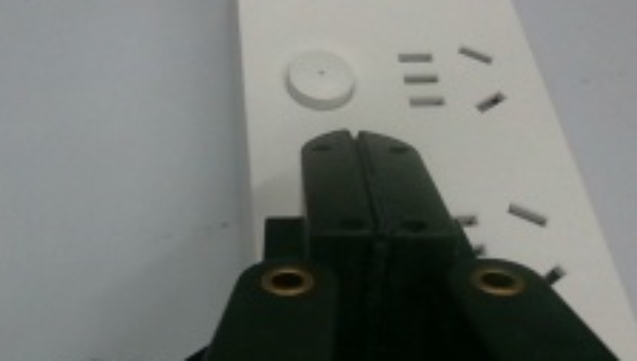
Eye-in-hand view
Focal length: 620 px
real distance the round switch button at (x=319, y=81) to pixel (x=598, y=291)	0.070 m
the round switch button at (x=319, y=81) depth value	0.134 m
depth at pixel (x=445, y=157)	0.128 m
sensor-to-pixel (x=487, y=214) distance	0.121 m
